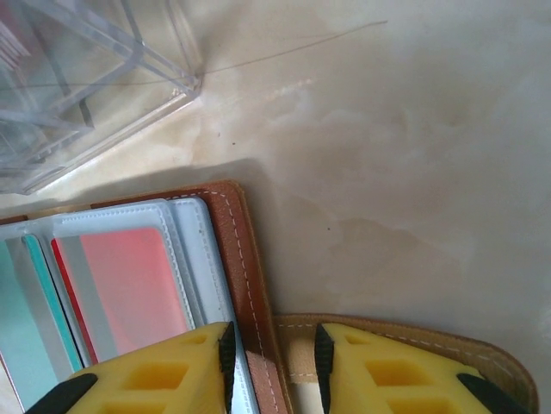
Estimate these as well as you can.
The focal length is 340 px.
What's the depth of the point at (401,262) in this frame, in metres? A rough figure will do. 0.08 metres.
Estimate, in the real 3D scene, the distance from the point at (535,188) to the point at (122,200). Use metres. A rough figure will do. 0.11 metres.
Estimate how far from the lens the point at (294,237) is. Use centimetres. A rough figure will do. 9 centimetres.
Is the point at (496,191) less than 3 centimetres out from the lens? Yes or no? No.
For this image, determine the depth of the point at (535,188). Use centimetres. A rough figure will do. 7 centimetres.
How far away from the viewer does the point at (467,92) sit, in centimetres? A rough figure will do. 7 centimetres.
